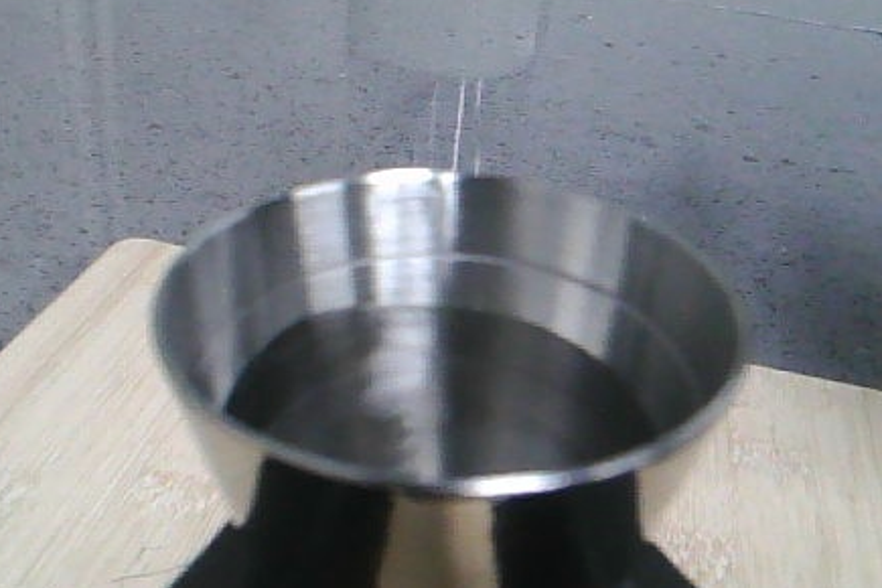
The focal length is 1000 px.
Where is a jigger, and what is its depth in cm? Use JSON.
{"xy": [443, 378], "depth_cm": 10.6}
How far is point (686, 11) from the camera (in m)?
0.710
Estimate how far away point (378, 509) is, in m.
0.066
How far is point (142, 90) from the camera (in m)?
0.487
